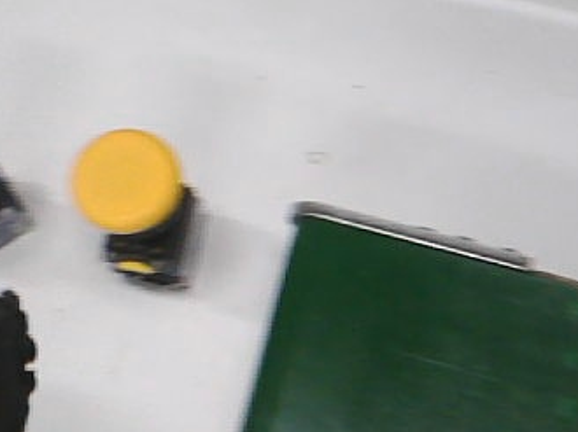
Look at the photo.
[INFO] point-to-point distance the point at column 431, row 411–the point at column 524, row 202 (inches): 5.0
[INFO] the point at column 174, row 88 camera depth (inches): 15.2
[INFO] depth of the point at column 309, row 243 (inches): 11.2
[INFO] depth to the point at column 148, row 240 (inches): 12.5
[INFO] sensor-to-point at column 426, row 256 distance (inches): 11.0
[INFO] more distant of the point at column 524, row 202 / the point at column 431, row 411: point at column 524, row 202
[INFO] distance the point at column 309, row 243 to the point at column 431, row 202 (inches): 3.7
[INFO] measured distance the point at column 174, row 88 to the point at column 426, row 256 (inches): 6.3
